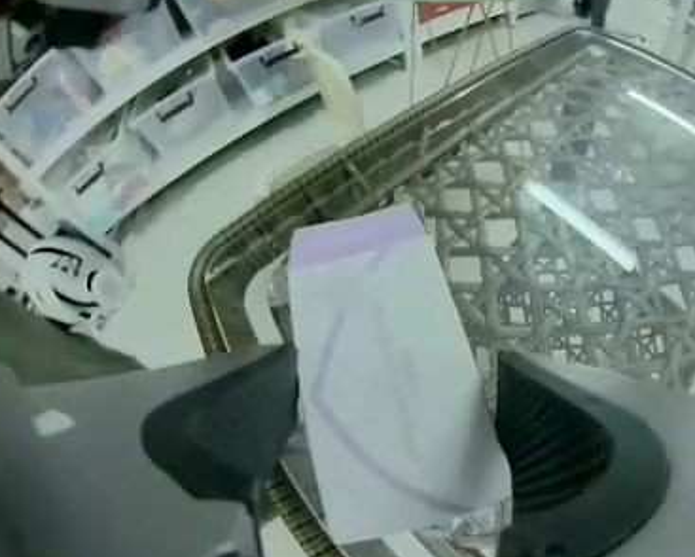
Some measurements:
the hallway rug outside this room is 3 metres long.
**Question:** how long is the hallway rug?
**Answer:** 3 metres

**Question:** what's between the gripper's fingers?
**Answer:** a white and purple packet

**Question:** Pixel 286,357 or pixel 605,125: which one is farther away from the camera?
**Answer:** pixel 605,125

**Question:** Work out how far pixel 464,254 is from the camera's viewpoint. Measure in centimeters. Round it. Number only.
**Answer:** 19

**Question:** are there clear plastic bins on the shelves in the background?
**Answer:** yes, there are several clear bins on the shelves.

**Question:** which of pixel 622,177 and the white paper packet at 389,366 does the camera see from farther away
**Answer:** pixel 622,177

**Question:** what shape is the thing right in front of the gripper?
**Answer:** it's roughly rectangular.

